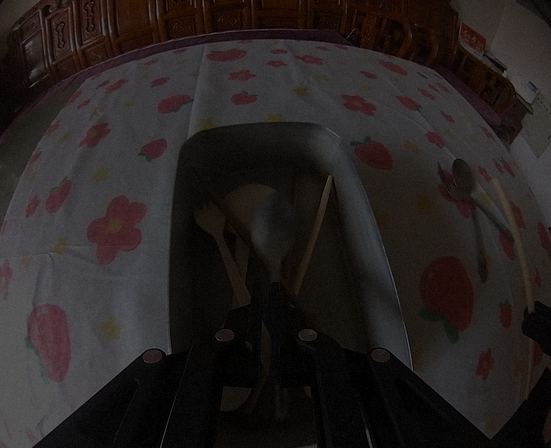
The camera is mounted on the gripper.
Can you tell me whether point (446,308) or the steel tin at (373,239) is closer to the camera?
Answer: The steel tin at (373,239)
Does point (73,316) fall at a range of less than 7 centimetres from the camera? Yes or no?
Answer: No
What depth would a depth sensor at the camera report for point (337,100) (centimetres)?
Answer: 29.2 centimetres
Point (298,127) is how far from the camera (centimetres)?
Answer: 17.4 centimetres
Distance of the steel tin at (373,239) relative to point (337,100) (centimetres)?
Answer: 24.4 centimetres
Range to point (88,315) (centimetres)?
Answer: 13.8 centimetres
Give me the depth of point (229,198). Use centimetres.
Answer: 17.3 centimetres
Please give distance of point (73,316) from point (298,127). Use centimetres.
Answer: 25.3 centimetres
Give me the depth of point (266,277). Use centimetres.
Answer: 16.4 centimetres
